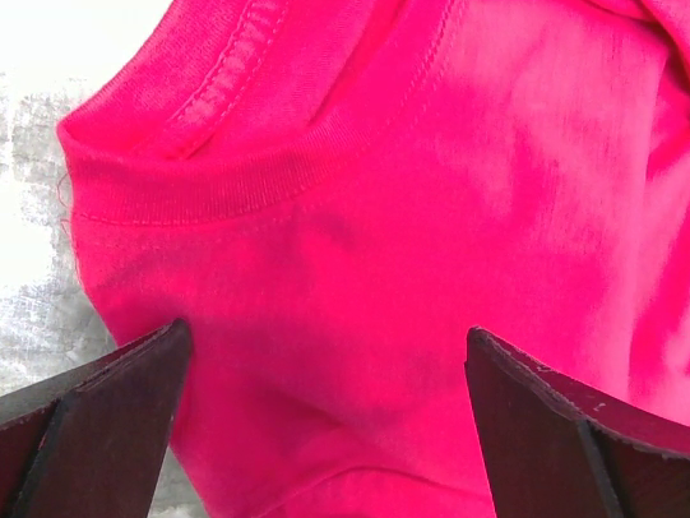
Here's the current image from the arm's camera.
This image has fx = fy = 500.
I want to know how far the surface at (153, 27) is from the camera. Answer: 13.3 cm.
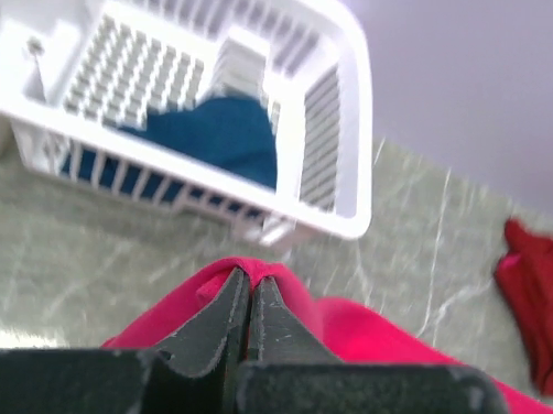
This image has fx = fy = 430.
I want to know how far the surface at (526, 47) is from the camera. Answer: 56.9 cm.
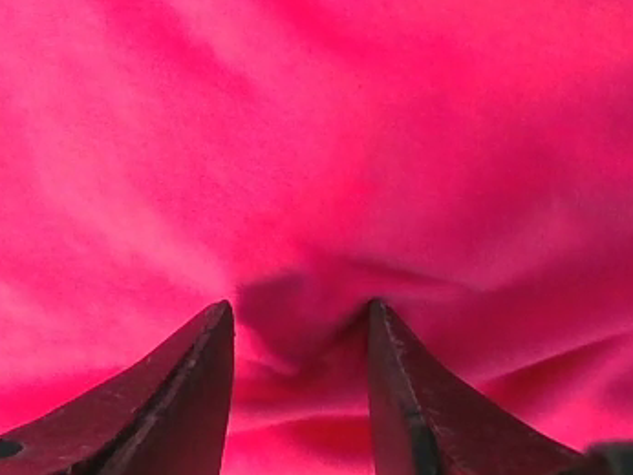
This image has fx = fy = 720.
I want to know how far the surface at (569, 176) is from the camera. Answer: 12.5 cm.
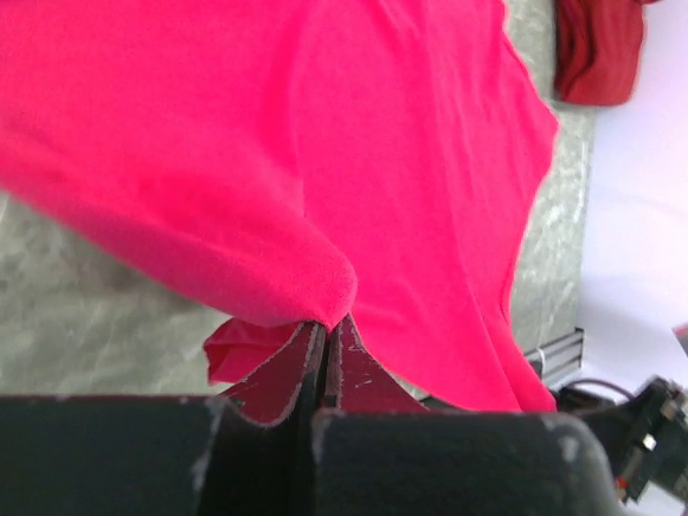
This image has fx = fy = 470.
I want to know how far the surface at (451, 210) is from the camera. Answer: 43.2 cm.
